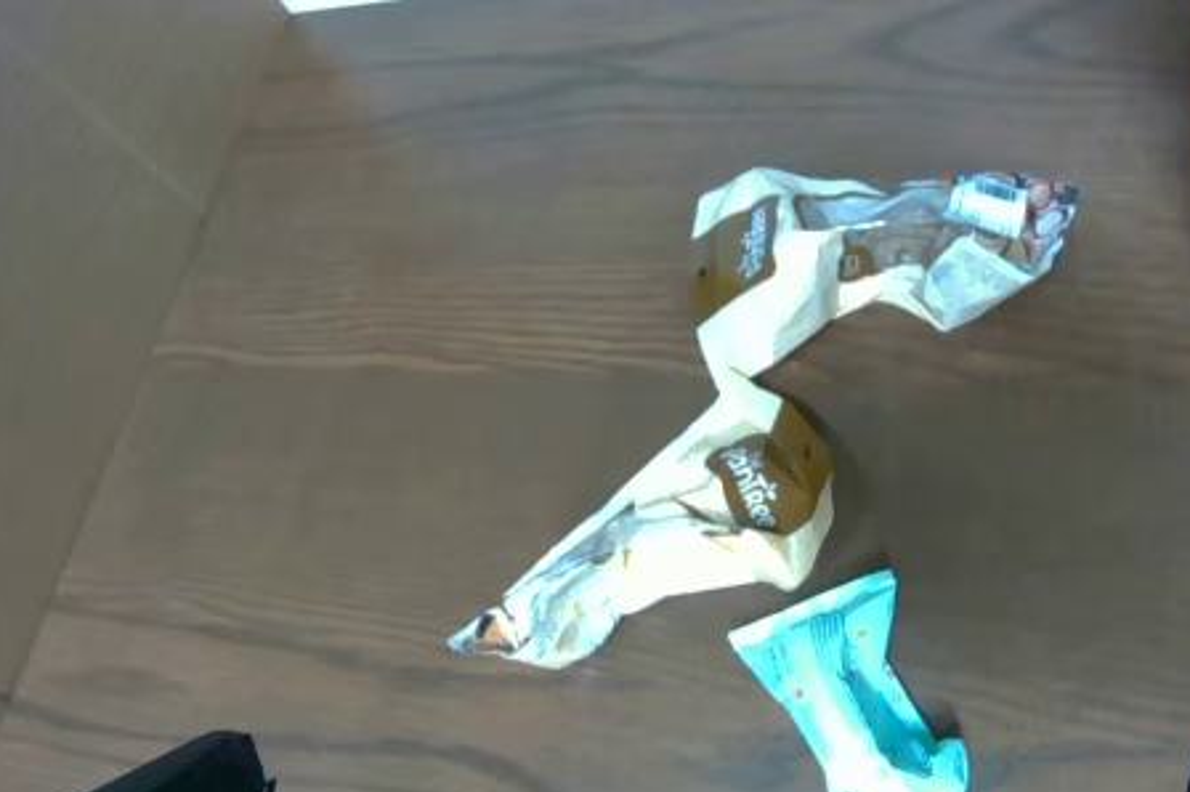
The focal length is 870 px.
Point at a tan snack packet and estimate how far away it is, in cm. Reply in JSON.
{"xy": [811, 248], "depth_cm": 46.4}
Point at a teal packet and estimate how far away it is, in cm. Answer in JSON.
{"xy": [811, 649], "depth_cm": 39.5}
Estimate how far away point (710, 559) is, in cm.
43.4
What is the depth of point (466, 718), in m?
0.478
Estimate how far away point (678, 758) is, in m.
0.440
